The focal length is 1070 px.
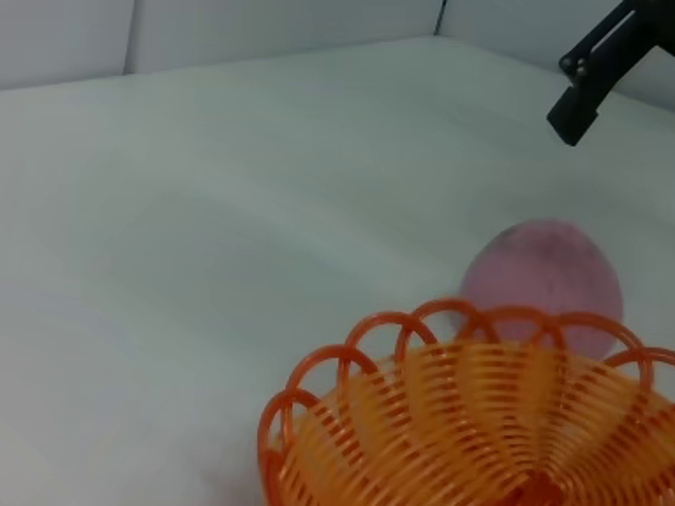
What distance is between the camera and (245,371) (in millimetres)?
371

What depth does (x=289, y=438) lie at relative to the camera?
286mm

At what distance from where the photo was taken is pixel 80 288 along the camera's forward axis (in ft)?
1.30

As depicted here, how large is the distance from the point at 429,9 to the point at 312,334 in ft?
1.80

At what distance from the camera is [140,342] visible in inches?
14.65

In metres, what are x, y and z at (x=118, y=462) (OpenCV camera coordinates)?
(-0.063, 0.061, 0.310)

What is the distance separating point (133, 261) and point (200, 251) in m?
0.03

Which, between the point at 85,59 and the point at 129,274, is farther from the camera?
the point at 85,59

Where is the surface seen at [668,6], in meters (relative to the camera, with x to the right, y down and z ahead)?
(0.120, -0.090, 0.398)

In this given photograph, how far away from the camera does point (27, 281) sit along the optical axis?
0.39 m

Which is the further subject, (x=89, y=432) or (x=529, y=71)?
(x=529, y=71)

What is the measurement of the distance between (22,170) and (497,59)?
0.51 meters

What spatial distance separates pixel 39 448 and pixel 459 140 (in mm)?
416

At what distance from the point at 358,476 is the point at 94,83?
1.256 feet

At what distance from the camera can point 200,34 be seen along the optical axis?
67.9cm

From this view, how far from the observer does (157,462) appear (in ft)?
1.03

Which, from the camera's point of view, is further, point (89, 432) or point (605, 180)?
point (605, 180)

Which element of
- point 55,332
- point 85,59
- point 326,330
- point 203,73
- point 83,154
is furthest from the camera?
point 203,73

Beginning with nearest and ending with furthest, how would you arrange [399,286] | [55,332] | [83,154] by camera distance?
[55,332] → [399,286] → [83,154]

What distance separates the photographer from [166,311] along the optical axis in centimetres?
39.7

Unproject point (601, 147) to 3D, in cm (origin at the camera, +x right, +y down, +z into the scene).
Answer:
(17.4, -7.0, 72.0)

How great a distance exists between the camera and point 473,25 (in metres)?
0.91

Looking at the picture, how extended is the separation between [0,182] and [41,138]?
0.06 m
